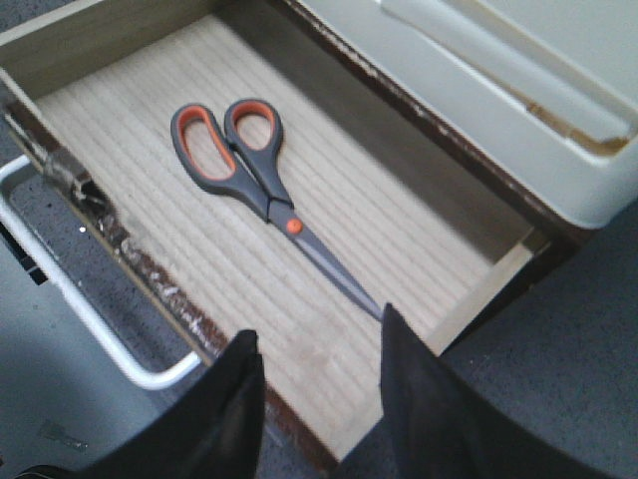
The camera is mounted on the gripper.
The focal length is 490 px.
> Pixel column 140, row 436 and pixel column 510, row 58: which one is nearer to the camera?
Pixel column 140, row 436
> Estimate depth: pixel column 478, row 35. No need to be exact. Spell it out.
Twenty-two centimetres
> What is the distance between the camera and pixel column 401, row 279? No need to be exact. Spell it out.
Thirty-one centimetres
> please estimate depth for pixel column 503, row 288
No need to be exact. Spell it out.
Twenty-eight centimetres
